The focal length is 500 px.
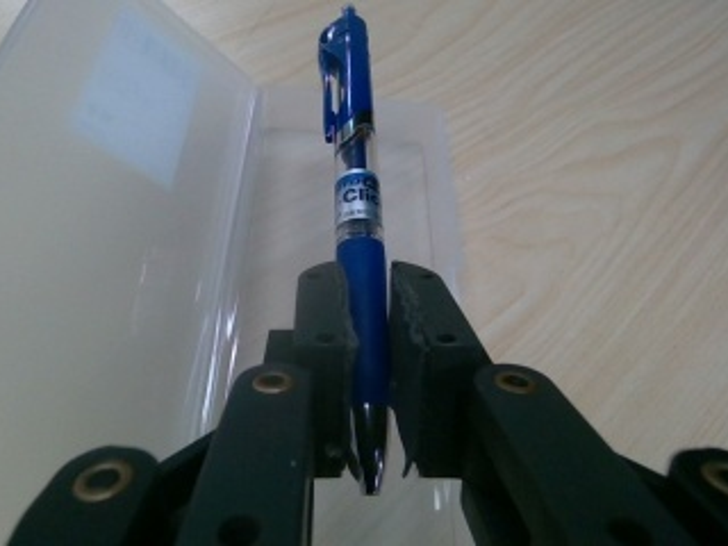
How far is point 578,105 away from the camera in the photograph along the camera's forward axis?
24.3 centimetres

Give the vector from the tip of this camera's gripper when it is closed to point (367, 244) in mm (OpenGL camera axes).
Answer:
(2, 14, 9)

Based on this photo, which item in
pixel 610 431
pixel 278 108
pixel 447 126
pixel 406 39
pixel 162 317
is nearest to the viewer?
pixel 162 317

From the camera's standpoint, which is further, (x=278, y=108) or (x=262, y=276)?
(x=278, y=108)

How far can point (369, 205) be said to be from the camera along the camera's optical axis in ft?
0.372

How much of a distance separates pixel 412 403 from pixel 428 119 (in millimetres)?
164

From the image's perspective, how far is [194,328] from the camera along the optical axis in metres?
0.149

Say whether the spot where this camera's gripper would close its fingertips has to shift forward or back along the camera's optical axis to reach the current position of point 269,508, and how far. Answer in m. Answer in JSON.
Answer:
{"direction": "back", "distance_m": 0.064}

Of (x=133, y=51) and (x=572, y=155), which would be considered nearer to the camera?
(x=133, y=51)

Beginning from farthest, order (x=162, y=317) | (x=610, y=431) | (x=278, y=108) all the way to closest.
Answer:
(x=278, y=108) → (x=610, y=431) → (x=162, y=317)

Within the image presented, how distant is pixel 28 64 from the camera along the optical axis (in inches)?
4.49

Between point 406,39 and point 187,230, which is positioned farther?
point 406,39

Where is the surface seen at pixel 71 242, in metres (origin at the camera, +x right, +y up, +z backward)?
(-0.072, 0.008, -0.116)

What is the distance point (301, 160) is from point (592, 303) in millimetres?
120

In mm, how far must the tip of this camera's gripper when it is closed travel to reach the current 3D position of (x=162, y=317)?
62

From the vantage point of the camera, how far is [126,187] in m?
0.132

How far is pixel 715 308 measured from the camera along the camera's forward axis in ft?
0.635

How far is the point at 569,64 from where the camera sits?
10.20 inches

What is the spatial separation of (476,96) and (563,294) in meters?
0.104

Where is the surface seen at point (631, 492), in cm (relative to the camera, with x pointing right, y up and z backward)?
(2.8, -2.3, -5.4)

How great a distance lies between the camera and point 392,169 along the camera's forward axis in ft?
0.658

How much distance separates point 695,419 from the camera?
0.551 ft

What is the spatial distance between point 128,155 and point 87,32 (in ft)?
0.119

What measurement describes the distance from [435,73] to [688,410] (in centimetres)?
17.0

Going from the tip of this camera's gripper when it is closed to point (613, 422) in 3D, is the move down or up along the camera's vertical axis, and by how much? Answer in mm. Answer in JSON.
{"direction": "down", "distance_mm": 39}

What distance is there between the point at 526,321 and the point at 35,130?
0.158m

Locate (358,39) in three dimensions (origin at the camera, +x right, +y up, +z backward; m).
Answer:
(-0.002, 0.070, -0.148)
